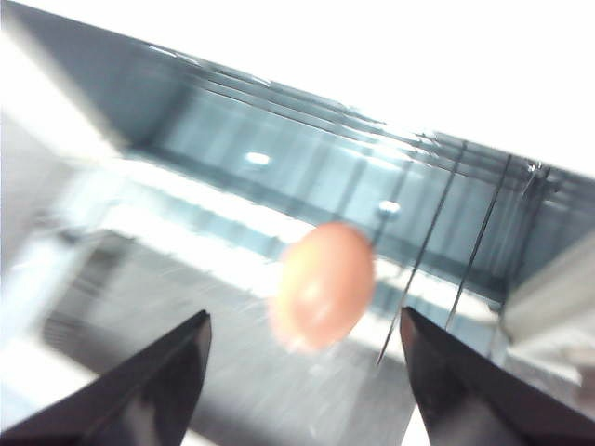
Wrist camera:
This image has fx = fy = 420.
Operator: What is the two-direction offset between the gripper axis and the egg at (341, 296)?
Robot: Move the gripper 1.7cm right and 3.3cm down.
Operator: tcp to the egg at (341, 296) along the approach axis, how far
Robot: Still 6.8cm.
